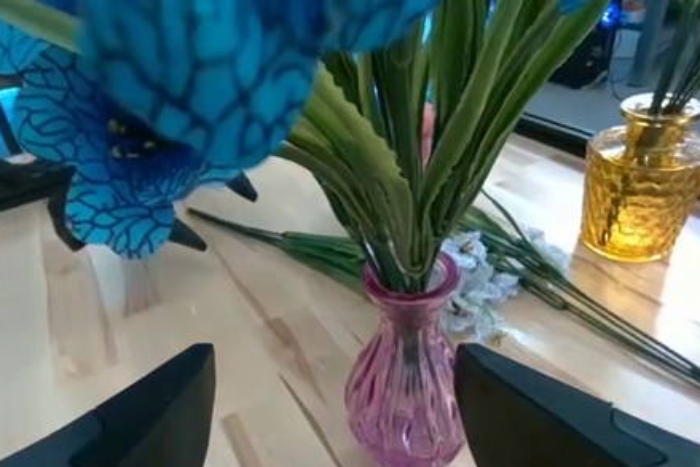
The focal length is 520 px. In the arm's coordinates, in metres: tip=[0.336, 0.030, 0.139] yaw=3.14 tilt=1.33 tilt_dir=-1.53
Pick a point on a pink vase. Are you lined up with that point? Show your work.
Pink vase: at (405, 383)
Where the gripper would land if it went straight down: below the image
Offset right in the image: about 0.021 m
Offset up in the image: about 0.073 m
Image right, in the arm's axes = (cos(yaw), sin(yaw)) = (cos(3.14), sin(3.14)) = (-1.000, 0.002)
Image up, in the arm's axes = (-sin(yaw), cos(yaw)) = (-0.002, -1.000)
Move = offset right * image right + offset up * image up = 0.021 * (-1.000, 0.002) + 0.073 * (-0.002, -1.000) = (-0.021, -0.073) m
New position = tip + move = (0.336, 0.030) + (-0.021, -0.073) = (0.315, -0.043) m
Distance to move = sqrt((-0.021)^2 + (-0.073)^2) = 0.076 m
Lined up (within 0.02 m)? 0.076 >= 0.02, so no
